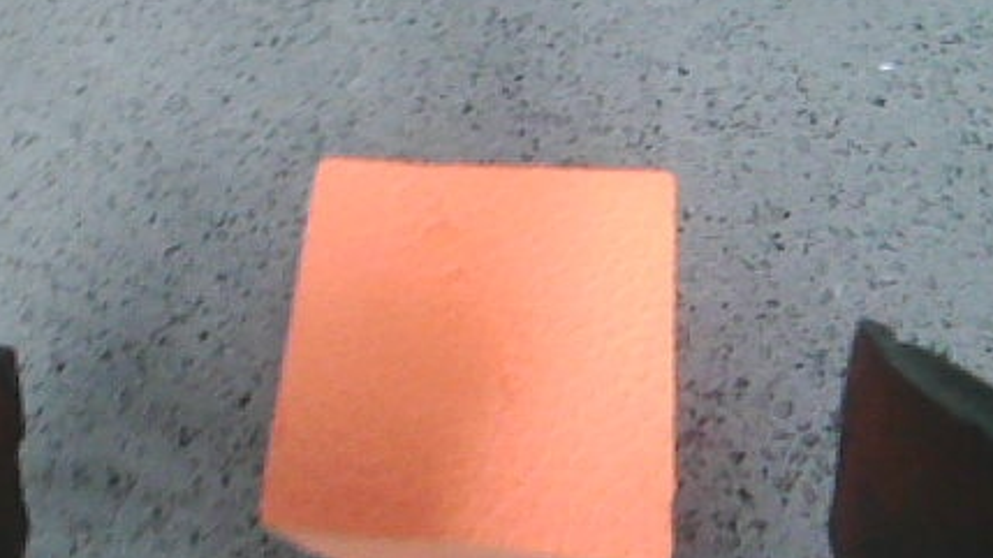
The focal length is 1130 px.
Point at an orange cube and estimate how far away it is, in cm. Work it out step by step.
Position in the image: (475, 420)
Edge pixels: (285, 359), (671, 384)
Apparent size = sqrt((671 - 285)**2 + (384 - 359)**2) = 387 px
Actual size ~ 5.9 cm
Depth = focal length * actual size / apparent size = 1130 * 5.9 / 387 = 17.2 cm
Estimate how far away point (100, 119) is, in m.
0.272
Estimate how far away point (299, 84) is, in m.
0.269
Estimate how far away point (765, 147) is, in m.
0.246
